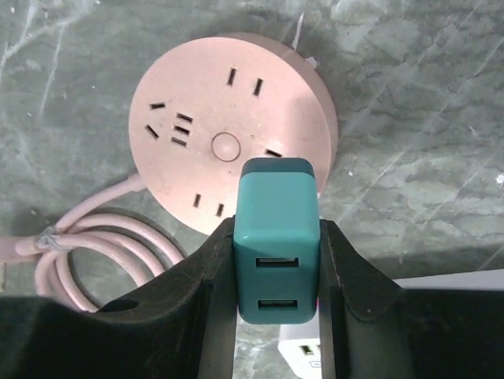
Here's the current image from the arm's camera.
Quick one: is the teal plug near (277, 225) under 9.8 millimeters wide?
no

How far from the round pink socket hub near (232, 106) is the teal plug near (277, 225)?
about 84 millimeters

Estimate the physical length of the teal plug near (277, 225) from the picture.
about 55 millimeters

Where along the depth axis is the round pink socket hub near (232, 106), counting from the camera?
about 187 millimeters

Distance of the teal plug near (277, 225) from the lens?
about 121 millimeters

